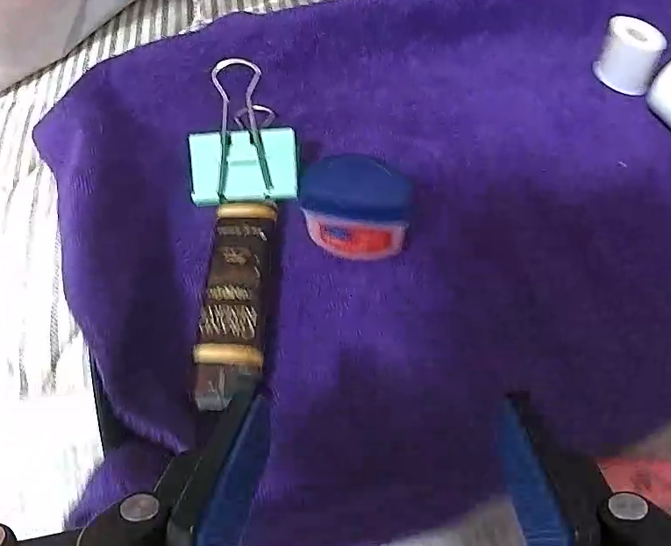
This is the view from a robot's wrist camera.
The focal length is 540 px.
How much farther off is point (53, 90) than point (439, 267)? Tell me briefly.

0.074 m.

